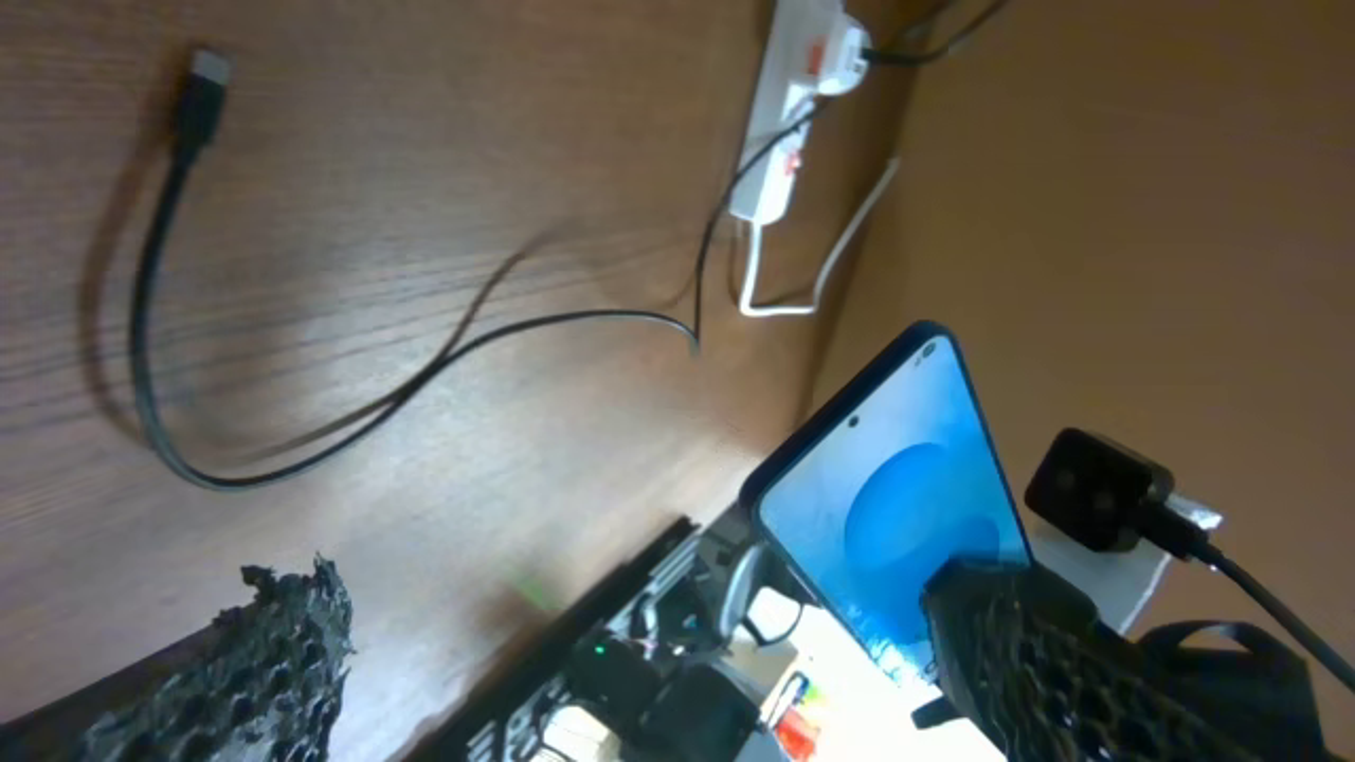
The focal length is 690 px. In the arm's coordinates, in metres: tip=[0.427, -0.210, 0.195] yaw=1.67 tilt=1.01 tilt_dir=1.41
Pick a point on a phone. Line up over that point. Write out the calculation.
Phone: at (877, 498)
Going straight down, the gripper lands at: (26, 238)
Offset right in the image ≈ 0.104 m
Offset up in the image ≈ -0.068 m
Image right, in the arm's axes = (cos(yaw), sin(yaw)) = (cos(1.67), sin(1.67)) = (-0.099, 0.995)
Image up, in the arm's axes = (-sin(yaw), cos(yaw)) = (-0.995, -0.099)
Move = offset right × image right + offset up × image up = 0.104 × (-0.099, 0.995) + (-0.068) × (-0.995, -0.099) = (0.057, 0.110) m
New position = tip + move = (0.427, -0.210) + (0.057, 0.110) = (0.484, -0.100) m
Distance to move = √(0.057² + 0.110²) = 0.124 m
Lined up already (within 0.02 m)? 0.124 ≥ 0.02, so no
